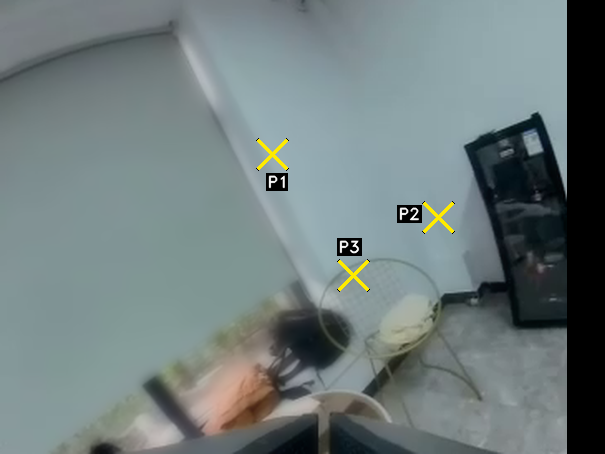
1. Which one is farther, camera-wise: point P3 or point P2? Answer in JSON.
{"value": "point P2"}
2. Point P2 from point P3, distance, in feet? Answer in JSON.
{"value_ft": 2.8}
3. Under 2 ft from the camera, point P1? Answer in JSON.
{"value": false}
